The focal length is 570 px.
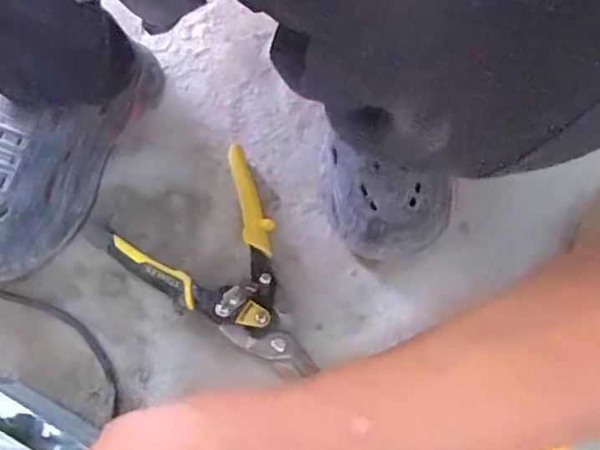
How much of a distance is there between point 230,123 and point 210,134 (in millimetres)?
23

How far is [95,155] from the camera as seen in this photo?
0.52 m

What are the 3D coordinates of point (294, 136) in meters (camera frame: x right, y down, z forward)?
(-0.005, -0.087, 0.567)

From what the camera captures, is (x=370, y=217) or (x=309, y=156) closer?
(x=370, y=217)

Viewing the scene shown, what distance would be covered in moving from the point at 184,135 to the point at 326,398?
0.37m

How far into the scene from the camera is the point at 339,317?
489 millimetres

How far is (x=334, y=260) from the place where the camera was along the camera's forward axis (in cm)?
51.1

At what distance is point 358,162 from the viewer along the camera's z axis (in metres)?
0.49

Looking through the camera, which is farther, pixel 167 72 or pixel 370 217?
pixel 167 72

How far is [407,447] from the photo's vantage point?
0.23 metres

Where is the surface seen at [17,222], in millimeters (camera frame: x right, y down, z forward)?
(-229, -2, 464)

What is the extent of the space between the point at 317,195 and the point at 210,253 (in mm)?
113

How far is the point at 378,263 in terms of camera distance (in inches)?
20.03

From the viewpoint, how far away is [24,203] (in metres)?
0.47

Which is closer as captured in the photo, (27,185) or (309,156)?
(27,185)

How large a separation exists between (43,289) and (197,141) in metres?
0.19

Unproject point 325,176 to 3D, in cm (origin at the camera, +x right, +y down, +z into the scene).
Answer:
(2.4, -4.5, 53.8)

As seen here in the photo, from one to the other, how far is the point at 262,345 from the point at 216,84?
0.940 feet

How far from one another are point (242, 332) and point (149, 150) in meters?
0.21

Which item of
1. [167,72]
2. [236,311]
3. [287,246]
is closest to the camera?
[236,311]

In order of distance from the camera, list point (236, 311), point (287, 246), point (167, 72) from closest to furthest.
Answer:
point (236, 311), point (287, 246), point (167, 72)

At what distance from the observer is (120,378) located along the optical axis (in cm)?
45.7

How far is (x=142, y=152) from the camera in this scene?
0.55 metres
